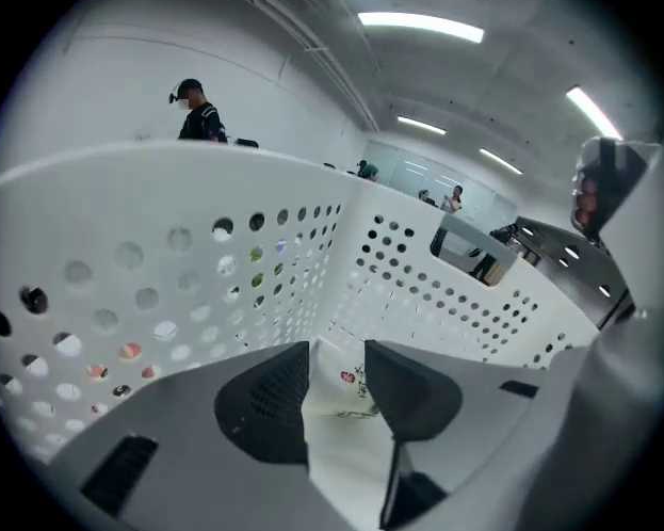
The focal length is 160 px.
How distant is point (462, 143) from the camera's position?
126.12 inches

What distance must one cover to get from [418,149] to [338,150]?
2476 millimetres

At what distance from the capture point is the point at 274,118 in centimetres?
188.6

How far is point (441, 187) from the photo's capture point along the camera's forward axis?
12.962 ft

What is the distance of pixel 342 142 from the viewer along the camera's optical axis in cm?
364.7

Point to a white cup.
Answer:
(345, 404)

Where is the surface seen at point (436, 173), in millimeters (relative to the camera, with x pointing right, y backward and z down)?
(3087, -3890, -2728)

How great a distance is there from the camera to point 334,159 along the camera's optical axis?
375.2 cm

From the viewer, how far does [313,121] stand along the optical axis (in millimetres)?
2538

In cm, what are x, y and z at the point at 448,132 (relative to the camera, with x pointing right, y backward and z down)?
(337.8, -325.6, -386.1)

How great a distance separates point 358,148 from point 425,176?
227.3 centimetres

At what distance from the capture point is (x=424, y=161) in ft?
12.869

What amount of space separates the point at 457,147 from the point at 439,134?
64.9 cm

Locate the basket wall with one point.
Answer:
[341,259]

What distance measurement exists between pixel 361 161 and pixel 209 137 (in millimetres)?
4466

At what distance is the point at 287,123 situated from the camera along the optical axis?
211.6 centimetres
